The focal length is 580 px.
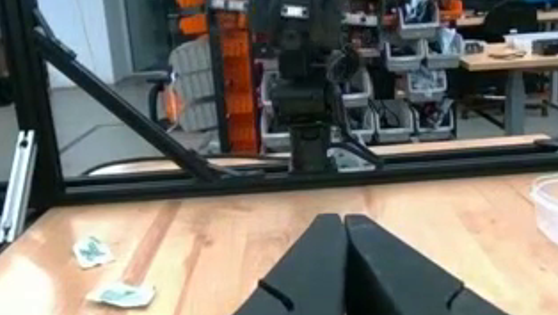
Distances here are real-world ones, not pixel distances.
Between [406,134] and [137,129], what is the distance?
64.74 inches

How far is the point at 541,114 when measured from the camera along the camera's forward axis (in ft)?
11.823

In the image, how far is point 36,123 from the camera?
742mm

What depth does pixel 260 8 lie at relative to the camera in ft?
1.884

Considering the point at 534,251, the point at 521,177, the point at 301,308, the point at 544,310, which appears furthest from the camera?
the point at 521,177

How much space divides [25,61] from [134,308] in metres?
0.386

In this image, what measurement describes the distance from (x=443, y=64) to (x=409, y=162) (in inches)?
60.33

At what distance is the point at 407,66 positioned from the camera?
2.228m

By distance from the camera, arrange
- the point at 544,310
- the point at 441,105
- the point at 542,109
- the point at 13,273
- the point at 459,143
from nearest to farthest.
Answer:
the point at 544,310, the point at 13,273, the point at 459,143, the point at 441,105, the point at 542,109

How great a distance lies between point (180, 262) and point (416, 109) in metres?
1.866

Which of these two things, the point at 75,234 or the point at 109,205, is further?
the point at 109,205

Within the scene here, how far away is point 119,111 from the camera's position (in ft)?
2.450

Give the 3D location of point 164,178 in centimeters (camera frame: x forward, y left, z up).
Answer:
(80.5, 16.0, -2.9)

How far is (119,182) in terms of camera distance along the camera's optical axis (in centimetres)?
81.3

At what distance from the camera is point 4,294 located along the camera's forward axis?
1.791 ft

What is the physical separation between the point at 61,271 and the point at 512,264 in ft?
1.429

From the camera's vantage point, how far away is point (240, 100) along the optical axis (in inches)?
109.42

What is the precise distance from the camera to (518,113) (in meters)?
2.458

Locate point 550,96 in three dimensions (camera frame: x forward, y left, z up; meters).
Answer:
(3.576, -1.703, 0.381)

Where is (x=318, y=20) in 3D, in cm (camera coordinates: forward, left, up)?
(57.9, -4.0, 13.9)

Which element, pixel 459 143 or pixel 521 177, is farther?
pixel 459 143

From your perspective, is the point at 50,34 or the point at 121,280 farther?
the point at 50,34

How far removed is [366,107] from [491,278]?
1.822m
